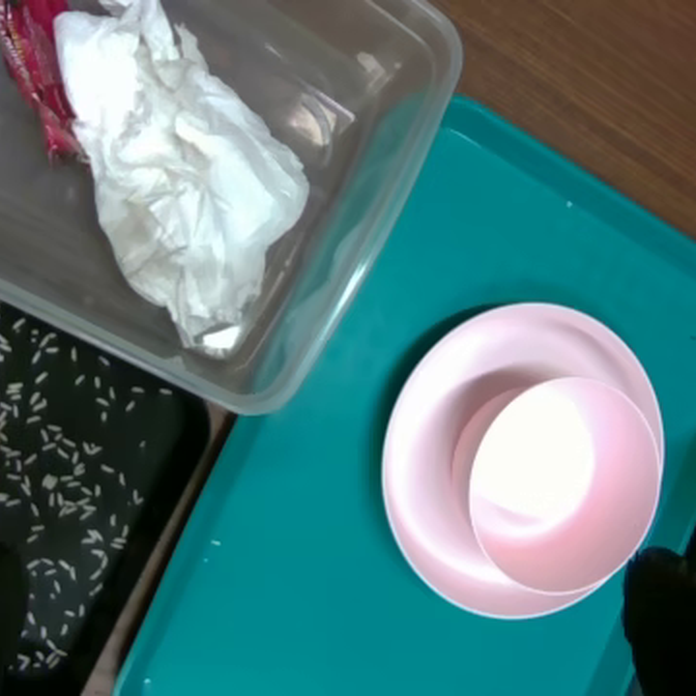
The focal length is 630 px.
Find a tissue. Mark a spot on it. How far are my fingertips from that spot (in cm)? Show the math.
Where the fingertips would meet: at (323, 572), depth ≈ 9.5 cm
Tissue: at (200, 180), depth ≈ 30.0 cm
Forward = object depth - fingertip depth = 30.0 - 9.5 = 20.5 cm
Right of the fingertips ≈ -6.1 cm
Down from the fingertips ≈ -11.5 cm
Distance = sqrt(forward^2 + right^2 + down^2) = sqrt(20.5^2 + (-6.1)^2 + (-11.5)^2) = 24.3 cm
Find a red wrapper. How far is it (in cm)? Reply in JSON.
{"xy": [31, 66], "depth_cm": 27.5}
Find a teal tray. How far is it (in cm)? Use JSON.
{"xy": [294, 609], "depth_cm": 35.9}
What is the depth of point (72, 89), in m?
0.276
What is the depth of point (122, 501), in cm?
33.3
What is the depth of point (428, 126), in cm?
26.0
